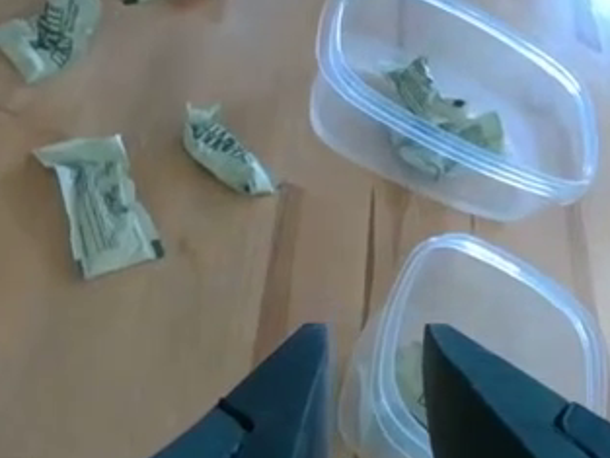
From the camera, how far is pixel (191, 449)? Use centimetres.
roughly 6.4 centimetres
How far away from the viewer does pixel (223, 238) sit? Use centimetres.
roughly 25.7 centimetres
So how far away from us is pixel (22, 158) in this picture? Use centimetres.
roughly 24.1 centimetres
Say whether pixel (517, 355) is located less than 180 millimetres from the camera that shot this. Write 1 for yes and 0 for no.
0
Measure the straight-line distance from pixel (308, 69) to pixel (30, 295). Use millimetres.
roughly 176 millimetres
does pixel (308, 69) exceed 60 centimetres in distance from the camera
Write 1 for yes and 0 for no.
0
